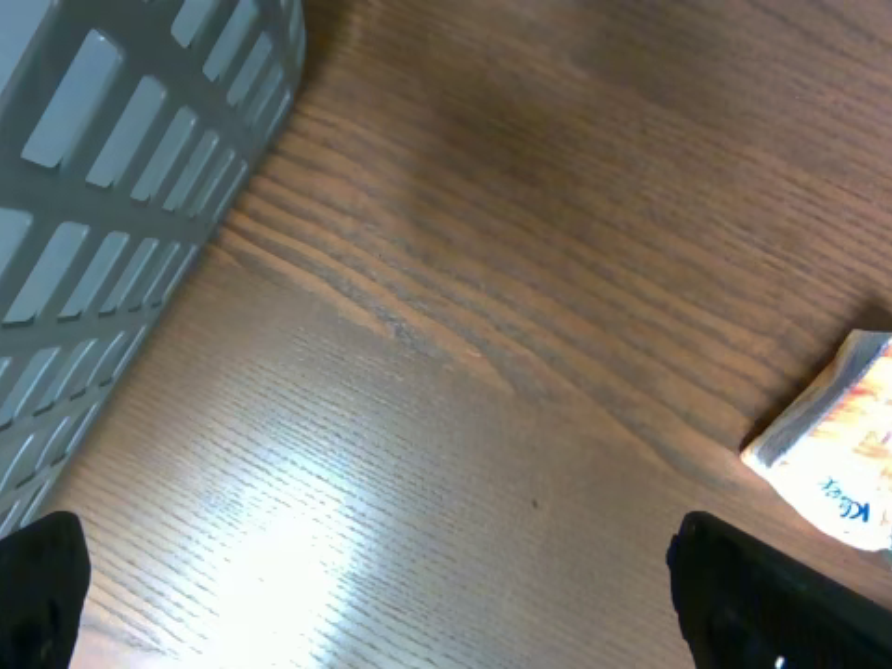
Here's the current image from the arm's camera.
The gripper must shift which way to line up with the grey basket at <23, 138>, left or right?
left

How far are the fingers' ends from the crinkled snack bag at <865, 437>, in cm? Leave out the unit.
23.7

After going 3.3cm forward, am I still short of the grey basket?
yes

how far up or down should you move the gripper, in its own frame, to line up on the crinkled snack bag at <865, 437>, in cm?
down 6.6

